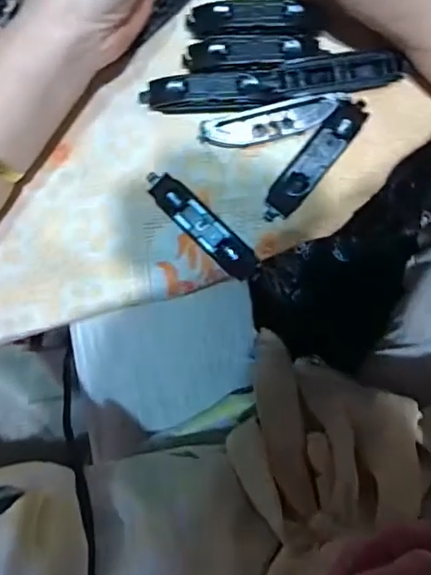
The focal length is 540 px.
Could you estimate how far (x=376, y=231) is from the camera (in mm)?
942

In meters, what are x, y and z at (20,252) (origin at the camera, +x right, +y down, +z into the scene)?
(-0.117, -0.021, 0.319)

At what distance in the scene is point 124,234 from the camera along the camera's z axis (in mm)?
308

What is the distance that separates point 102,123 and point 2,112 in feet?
0.230

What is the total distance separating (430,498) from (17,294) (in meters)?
0.251

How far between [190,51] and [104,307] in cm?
15.6

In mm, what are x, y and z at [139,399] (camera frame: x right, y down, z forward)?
(-56, 79, 400)

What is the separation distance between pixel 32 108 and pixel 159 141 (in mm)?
76

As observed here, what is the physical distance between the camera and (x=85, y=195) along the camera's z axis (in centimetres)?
31.0

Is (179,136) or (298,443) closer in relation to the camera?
(179,136)

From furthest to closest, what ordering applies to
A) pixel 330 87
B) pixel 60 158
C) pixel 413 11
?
pixel 60 158
pixel 330 87
pixel 413 11

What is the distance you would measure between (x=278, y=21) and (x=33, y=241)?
190 millimetres

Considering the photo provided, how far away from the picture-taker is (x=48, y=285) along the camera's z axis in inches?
12.57

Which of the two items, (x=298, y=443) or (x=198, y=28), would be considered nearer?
(x=198, y=28)

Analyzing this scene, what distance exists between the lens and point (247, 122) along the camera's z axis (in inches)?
11.37

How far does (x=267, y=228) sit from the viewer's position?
1.009 feet

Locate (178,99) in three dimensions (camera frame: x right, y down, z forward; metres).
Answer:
(-0.021, -0.106, 0.292)

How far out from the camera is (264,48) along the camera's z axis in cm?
28.4

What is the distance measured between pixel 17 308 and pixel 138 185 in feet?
0.338

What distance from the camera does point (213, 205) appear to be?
30.6 centimetres

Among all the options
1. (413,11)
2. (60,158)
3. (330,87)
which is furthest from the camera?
(60,158)

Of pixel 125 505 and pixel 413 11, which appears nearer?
pixel 413 11

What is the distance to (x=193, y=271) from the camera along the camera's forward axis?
0.311 metres
